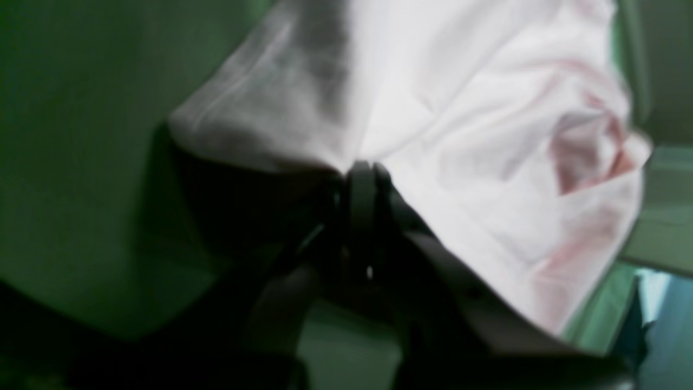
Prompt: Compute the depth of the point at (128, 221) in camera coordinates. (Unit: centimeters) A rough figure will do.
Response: 14 cm

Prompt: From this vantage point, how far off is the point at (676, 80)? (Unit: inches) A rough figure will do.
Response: 21 in

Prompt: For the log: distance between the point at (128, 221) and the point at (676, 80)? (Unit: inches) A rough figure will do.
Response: 34 in

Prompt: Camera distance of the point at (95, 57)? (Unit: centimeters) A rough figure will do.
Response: 13 cm

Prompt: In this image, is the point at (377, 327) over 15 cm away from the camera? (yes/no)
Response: yes

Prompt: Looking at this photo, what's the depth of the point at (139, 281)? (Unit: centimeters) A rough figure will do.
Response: 14 cm

